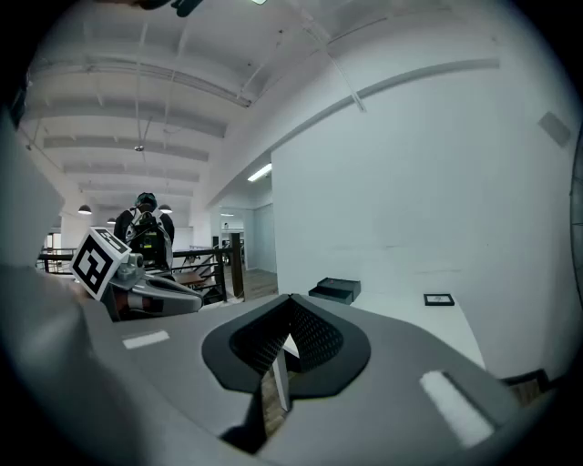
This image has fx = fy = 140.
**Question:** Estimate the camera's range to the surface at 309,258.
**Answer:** 1.049m

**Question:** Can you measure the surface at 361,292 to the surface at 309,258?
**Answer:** 0.447m

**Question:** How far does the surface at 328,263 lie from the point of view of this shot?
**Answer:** 0.935m

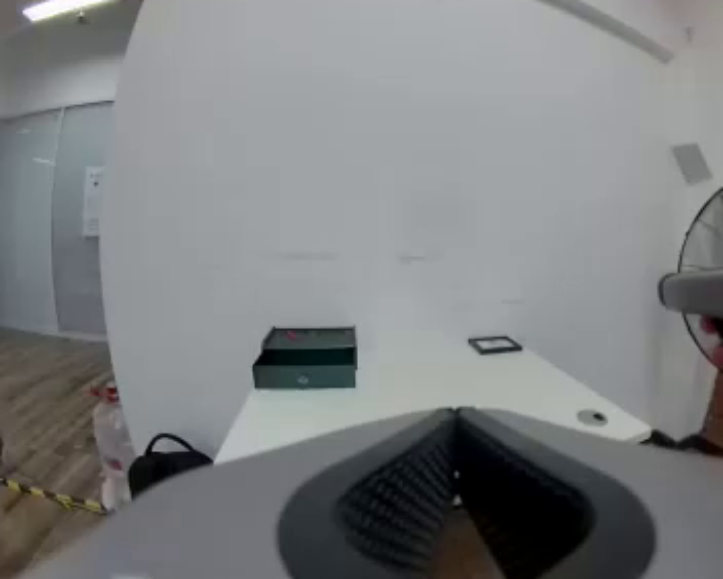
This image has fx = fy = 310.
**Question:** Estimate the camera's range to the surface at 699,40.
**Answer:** 0.659m

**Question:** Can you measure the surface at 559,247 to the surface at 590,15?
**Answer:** 1.029m

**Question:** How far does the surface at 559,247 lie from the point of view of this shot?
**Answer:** 0.933m

